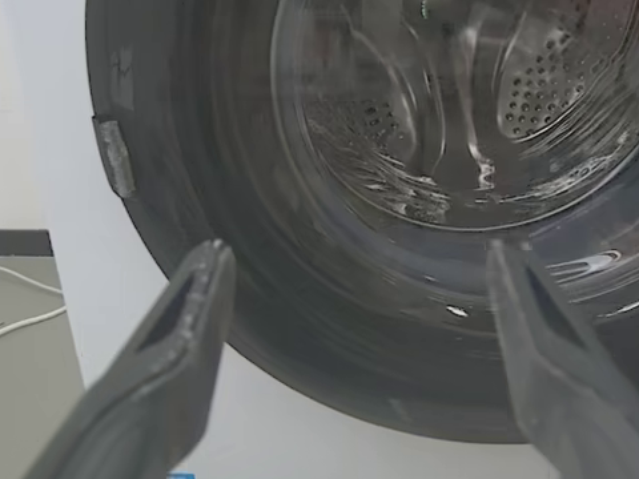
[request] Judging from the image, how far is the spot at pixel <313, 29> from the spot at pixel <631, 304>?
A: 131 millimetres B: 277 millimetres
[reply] B
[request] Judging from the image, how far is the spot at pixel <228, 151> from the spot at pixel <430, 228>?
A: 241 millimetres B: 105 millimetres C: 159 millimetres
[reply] C
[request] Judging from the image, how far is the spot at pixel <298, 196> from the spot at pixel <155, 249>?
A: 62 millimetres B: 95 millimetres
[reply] B
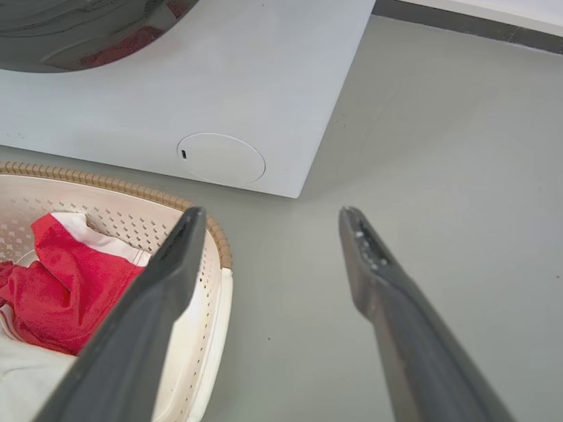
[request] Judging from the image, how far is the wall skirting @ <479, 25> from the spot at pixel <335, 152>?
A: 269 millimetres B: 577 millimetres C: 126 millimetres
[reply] B
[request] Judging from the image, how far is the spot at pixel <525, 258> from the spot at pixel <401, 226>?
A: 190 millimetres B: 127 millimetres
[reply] A
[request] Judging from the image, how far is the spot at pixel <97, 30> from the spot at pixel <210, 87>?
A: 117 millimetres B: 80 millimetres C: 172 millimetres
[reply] A
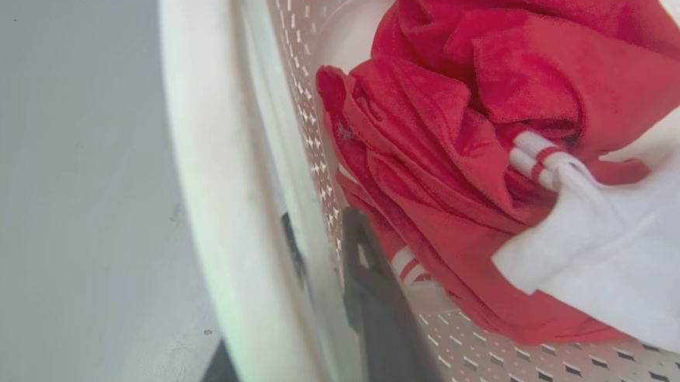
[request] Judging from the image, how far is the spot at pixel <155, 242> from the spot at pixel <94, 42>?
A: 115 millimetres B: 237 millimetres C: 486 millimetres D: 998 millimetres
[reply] B
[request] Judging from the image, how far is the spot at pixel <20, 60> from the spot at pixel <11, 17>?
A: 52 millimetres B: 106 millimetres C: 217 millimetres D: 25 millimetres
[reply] A
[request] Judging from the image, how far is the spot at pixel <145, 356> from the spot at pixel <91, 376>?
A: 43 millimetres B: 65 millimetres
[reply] B
